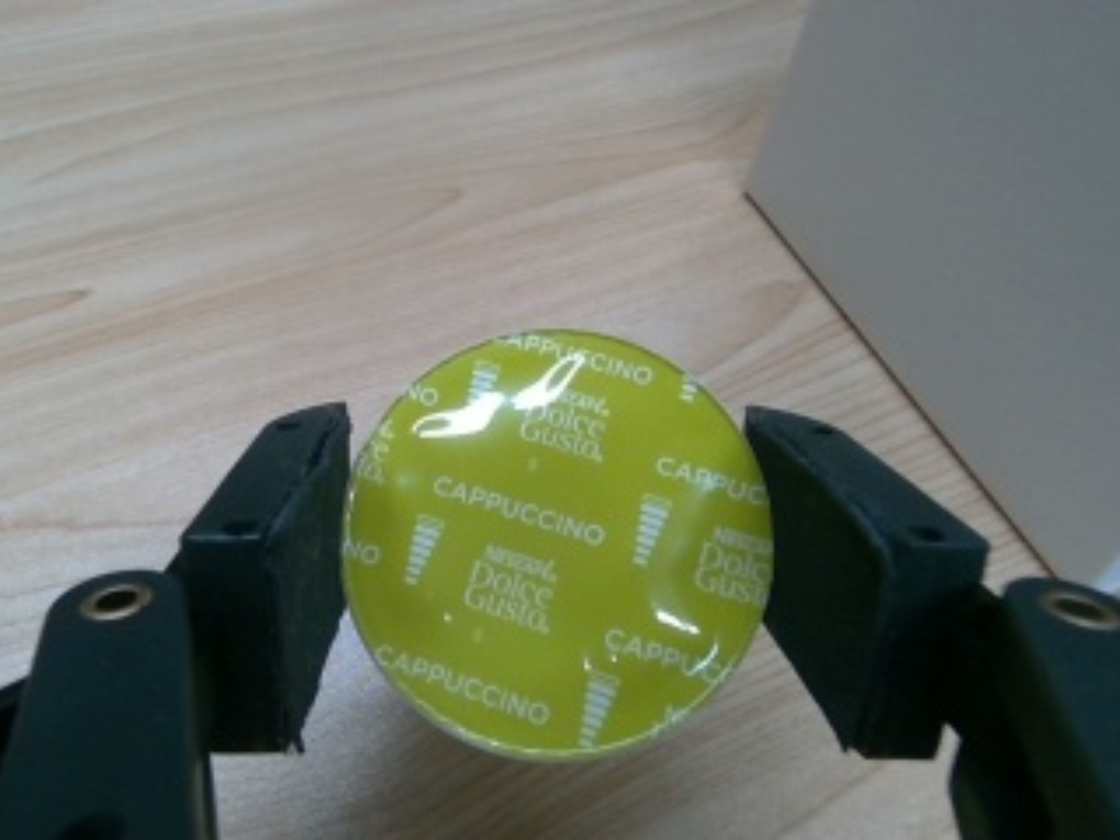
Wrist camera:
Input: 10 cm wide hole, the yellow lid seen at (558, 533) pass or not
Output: yes
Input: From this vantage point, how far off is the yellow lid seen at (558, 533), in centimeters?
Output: roughly 8.7 cm
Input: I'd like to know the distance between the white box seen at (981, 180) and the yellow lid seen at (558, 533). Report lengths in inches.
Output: roughly 4.5 in
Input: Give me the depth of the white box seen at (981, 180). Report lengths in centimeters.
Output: roughly 13.8 cm
